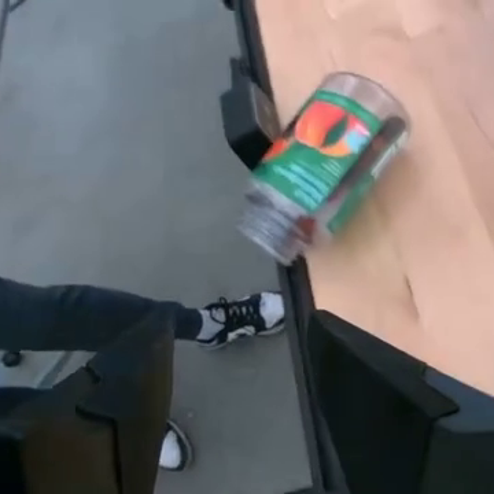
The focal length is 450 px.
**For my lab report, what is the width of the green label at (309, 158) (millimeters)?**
43mm, roughly.

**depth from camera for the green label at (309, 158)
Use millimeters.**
I'd say 245mm.

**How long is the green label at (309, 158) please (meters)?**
Approximately 0.064m.

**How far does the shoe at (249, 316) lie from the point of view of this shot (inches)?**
About 45.8in from the camera.

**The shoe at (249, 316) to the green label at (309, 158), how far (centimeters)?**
Roughly 94.6cm in a straight line.

